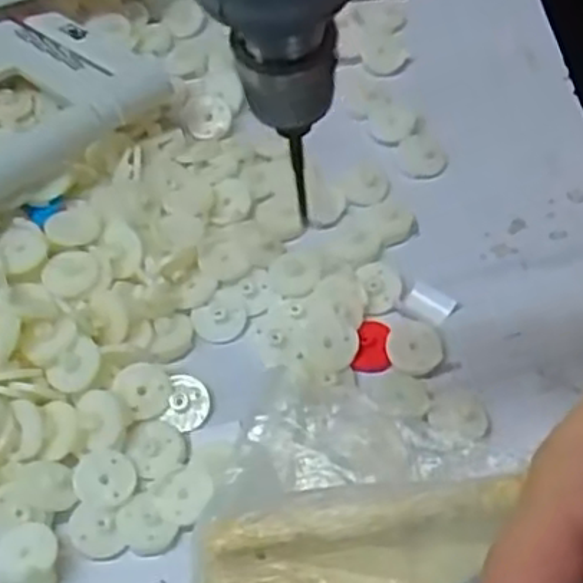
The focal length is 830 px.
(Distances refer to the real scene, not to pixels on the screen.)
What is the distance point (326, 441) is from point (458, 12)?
27.5 centimetres

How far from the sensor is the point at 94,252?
36.1 cm

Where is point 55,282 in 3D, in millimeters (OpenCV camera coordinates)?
(-100, -3, 357)

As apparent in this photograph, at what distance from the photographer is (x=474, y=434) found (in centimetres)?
31.5

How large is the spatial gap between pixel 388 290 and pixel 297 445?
90 mm

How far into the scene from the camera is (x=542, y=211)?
0.38 meters

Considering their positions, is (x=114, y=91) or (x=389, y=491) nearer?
(x=389, y=491)

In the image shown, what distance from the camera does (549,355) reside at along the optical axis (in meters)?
0.34

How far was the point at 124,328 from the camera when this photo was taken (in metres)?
0.34

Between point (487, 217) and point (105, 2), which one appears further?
point (105, 2)

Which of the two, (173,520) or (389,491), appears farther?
(173,520)

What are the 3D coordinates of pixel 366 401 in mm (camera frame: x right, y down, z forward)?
(29, 43, 318)

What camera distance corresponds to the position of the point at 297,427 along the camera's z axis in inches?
11.96

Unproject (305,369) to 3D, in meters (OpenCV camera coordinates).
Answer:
(0.006, 0.032, 0.337)

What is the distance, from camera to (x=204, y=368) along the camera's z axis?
0.35 m

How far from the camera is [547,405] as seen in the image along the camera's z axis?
32.9cm

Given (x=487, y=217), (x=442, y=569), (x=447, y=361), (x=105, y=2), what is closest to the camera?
(x=442, y=569)

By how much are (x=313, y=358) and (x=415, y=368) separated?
0.137 feet

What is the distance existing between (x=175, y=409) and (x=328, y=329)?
7.0 centimetres

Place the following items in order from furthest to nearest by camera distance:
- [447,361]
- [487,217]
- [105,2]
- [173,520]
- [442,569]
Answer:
[105,2] > [487,217] > [447,361] > [173,520] > [442,569]

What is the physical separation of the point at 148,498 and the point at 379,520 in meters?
0.09

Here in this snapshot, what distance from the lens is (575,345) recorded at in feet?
1.12
